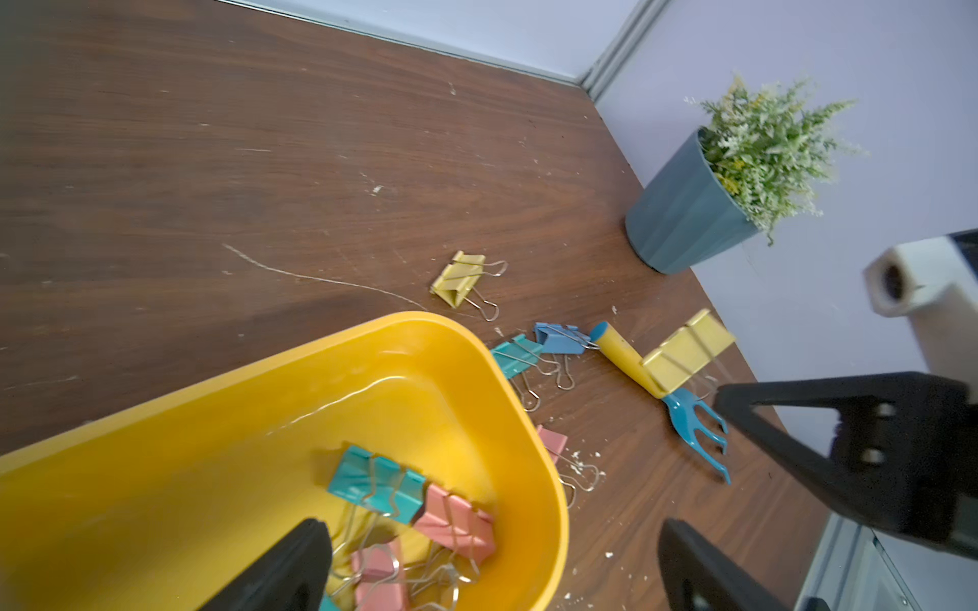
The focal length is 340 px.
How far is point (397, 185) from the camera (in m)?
0.318
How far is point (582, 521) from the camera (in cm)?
27.5
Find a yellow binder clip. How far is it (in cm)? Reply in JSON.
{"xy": [453, 285], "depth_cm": 29.1}
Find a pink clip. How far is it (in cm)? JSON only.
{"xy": [555, 440], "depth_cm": 27.3}
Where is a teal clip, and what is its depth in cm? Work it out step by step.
Pixel: (372, 482)
Edges: (338, 467), (422, 503)
Size in pixels = sqrt((422 - 338)^2 + (503 - 467)^2) = 91 px
True size ≈ 5.2 cm
Distance = focal length * true size / size in pixels = 340 * 5.2 / 91 = 19.4 cm
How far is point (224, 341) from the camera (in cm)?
20.7
